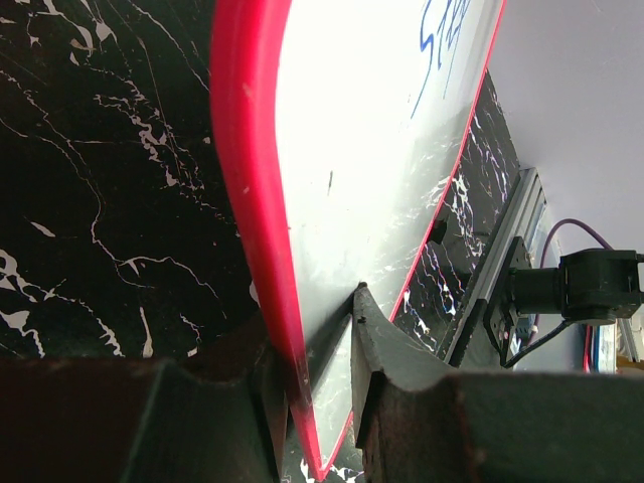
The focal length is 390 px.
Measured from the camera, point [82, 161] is 185 mm away.
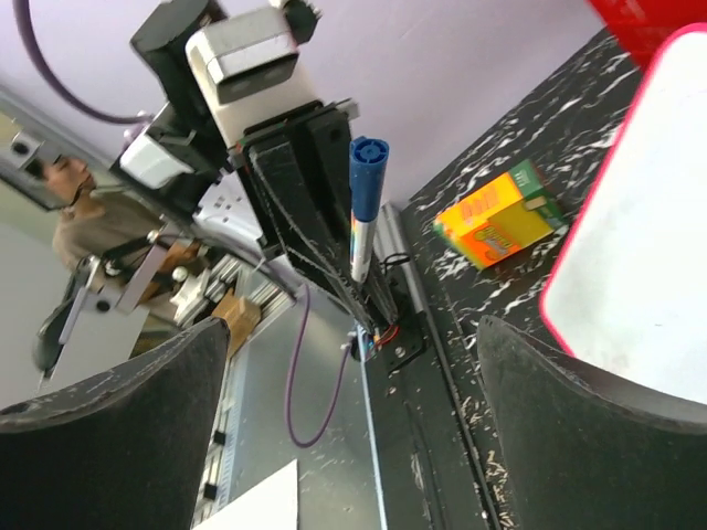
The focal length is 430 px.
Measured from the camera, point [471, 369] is 523 mm away.
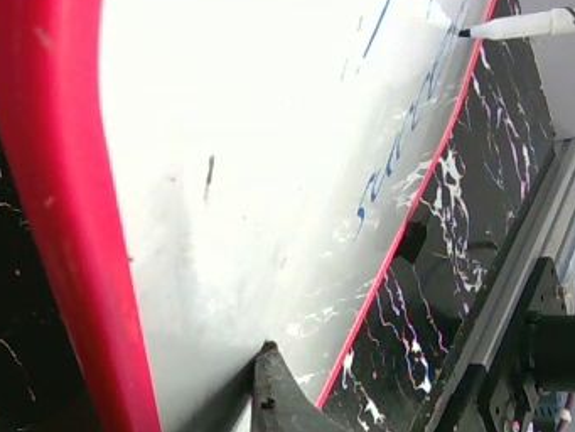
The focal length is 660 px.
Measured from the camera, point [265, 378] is 123 mm away.
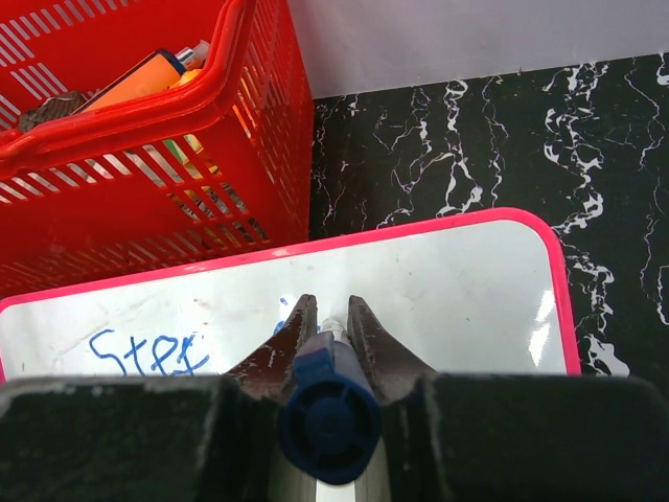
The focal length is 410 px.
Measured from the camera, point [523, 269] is 187 mm away.
